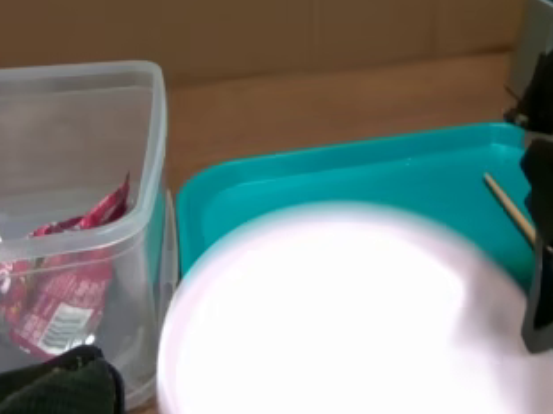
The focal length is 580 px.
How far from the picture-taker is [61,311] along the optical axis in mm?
264

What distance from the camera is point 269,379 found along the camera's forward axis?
282 millimetres

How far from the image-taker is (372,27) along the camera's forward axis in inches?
23.85

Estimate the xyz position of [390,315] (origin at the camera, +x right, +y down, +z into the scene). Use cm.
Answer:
(6.1, 5.8, 30.6)

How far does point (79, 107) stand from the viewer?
15.32 inches

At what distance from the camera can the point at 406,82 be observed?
593mm

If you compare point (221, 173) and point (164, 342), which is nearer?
point (164, 342)

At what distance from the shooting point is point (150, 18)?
1.882 ft

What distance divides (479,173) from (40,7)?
417 millimetres

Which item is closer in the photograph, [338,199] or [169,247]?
[169,247]

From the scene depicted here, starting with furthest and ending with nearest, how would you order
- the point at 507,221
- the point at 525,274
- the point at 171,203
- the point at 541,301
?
the point at 171,203 > the point at 507,221 > the point at 525,274 > the point at 541,301

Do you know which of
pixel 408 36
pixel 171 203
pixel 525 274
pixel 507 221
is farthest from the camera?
pixel 408 36

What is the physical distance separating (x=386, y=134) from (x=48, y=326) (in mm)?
327

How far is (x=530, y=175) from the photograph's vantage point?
0.227 m

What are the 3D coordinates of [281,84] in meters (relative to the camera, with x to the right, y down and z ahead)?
(0.007, -0.127, 0.604)

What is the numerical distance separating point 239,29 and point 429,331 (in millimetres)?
398

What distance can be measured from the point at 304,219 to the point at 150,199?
11.6 centimetres

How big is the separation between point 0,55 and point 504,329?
1.671 feet

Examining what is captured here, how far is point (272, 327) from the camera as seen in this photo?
0.300 metres

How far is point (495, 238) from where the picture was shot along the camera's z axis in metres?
0.374

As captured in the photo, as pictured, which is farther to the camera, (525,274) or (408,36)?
(408,36)

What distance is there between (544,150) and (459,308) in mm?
112

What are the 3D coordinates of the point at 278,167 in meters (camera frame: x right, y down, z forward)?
(0.003, -0.030, 0.452)
